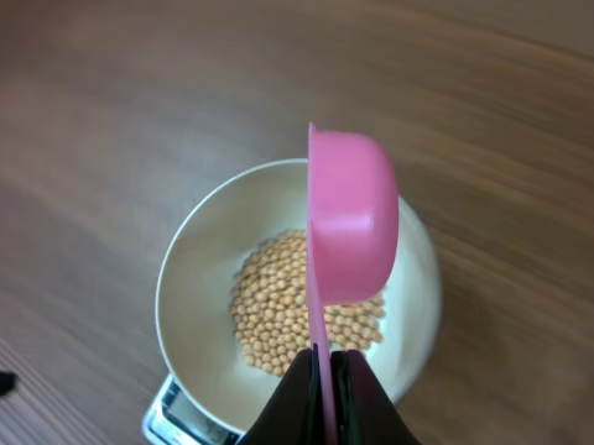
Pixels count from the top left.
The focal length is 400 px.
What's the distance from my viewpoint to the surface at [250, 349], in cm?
28.0 centimeters.
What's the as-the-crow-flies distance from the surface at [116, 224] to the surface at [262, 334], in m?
0.212 meters.
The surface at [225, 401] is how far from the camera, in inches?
9.5 inches.
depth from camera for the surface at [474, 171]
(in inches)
13.6 inches.
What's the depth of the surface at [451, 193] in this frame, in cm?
34.3 centimeters.
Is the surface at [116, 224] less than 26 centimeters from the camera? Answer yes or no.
No.
